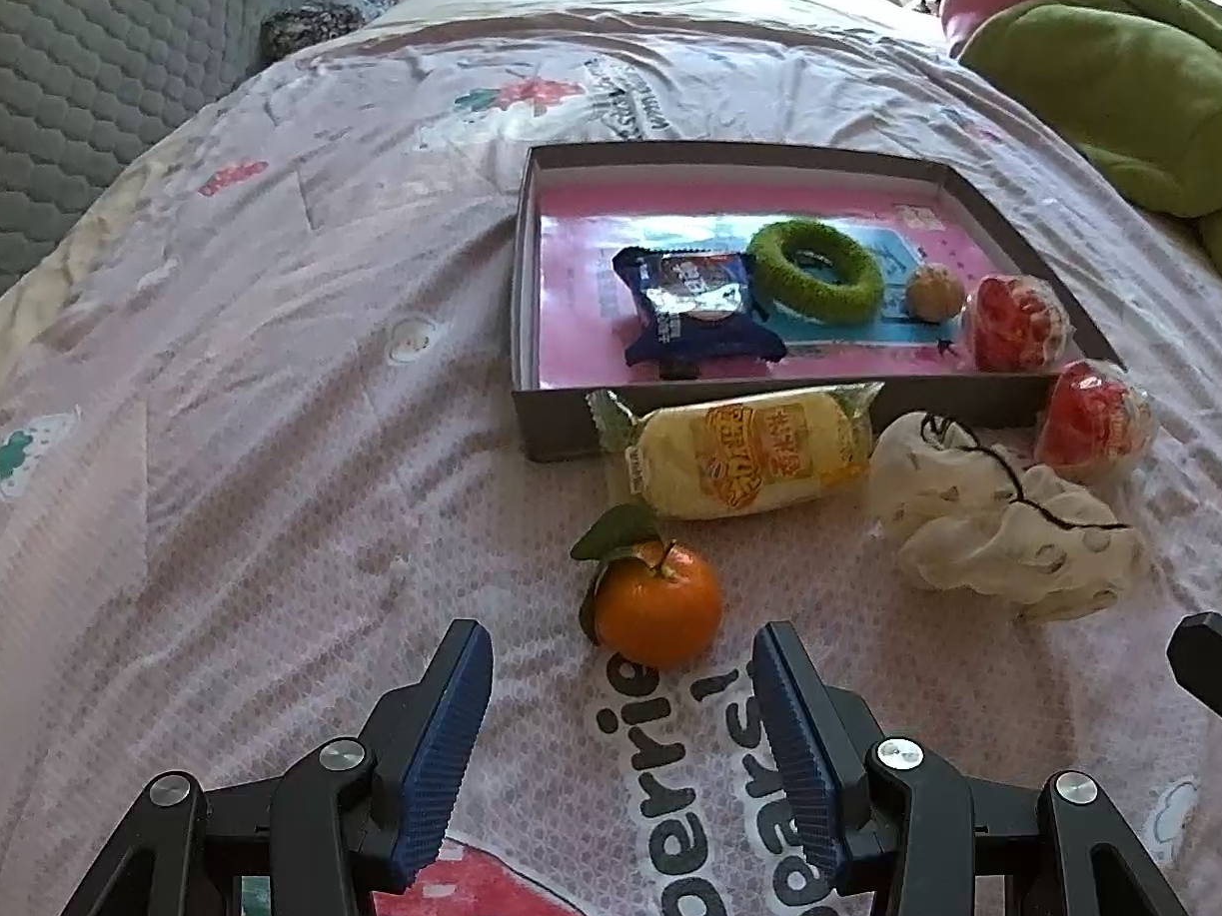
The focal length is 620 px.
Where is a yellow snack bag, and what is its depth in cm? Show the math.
Position in the image: (753, 460)
Opposite edges: (744, 398), (760, 512)
Apparent span = √((760 − 744)² + (512 − 398)²) = 115 px
Actual span ≈ 3.8 cm
Distance from the camera = focal length × actual span ÷ apparent span = 620 × 3.8 ÷ 115 = 20.5 cm
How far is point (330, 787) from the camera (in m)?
0.067
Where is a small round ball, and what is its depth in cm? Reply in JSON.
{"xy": [933, 291], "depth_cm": 27.6}
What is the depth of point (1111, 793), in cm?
13.5
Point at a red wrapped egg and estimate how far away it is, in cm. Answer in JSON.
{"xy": [1015, 324], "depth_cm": 22.5}
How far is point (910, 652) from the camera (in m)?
0.177
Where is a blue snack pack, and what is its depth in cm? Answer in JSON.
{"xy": [693, 301], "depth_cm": 25.3}
